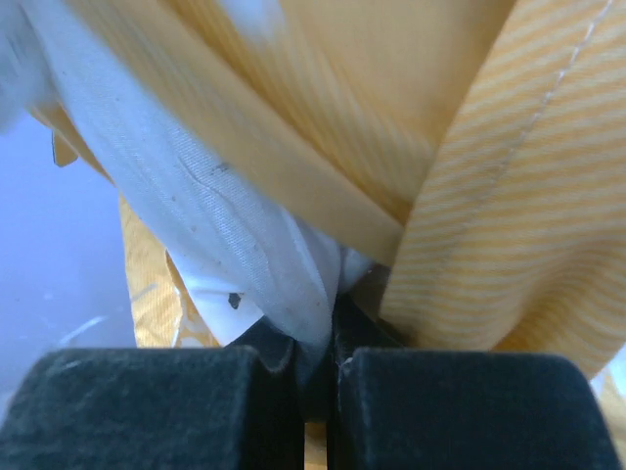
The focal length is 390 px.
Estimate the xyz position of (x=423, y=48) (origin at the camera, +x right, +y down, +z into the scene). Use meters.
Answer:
(0.025, -0.044, 0.087)

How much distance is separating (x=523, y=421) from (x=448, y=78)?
0.263 ft

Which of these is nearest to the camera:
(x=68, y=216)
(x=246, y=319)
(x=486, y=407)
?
(x=486, y=407)

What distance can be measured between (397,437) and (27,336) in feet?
2.22

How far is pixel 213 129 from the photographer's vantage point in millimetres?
82

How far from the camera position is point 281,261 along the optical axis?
9.1 cm

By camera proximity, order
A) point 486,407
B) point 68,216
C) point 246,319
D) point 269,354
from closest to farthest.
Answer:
point 486,407 < point 269,354 < point 246,319 < point 68,216

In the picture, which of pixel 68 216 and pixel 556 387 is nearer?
pixel 556 387

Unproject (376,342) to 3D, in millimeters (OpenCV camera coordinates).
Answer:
(13, 21, 81)

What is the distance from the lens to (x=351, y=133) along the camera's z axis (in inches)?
3.43

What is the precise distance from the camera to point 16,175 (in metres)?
0.46

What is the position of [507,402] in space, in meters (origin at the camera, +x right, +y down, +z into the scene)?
(0.015, 0.013, 0.030)

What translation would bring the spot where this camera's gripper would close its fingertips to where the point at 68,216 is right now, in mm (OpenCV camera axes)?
(-337, -49, 368)

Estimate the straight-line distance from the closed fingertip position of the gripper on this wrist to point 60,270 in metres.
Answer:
0.53

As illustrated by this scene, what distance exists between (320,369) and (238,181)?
4.9 cm

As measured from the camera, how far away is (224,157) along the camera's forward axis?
0.276ft

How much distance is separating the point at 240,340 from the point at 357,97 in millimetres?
60

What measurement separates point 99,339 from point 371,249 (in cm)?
65.1

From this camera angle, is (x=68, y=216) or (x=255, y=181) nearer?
(x=255, y=181)

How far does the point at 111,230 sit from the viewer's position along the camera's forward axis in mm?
559

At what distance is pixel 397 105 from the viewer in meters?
0.09

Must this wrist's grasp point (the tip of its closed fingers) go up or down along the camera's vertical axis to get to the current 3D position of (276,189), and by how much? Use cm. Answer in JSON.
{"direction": "up", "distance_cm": 2.8}

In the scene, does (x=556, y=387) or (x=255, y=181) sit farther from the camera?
(x=255, y=181)

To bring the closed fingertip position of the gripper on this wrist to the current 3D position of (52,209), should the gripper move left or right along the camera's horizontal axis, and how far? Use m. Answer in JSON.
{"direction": "left", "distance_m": 0.349}

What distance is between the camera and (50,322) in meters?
0.56

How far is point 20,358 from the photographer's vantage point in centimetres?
55.0

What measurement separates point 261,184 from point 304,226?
1.5 cm
